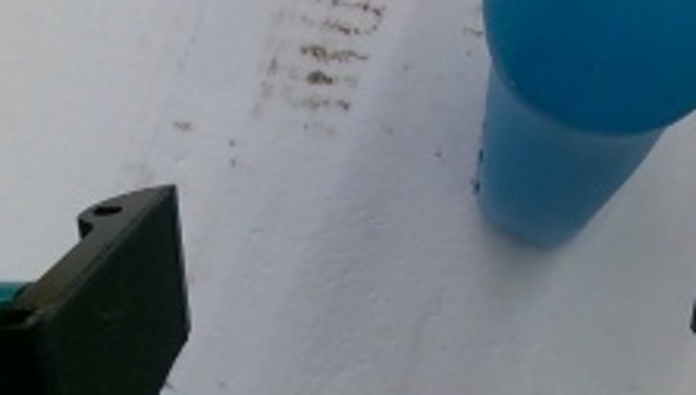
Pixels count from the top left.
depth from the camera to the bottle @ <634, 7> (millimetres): 100
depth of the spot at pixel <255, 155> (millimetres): 282
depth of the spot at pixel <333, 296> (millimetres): 263
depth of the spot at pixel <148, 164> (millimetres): 290
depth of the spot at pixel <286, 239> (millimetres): 272
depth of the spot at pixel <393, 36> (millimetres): 284
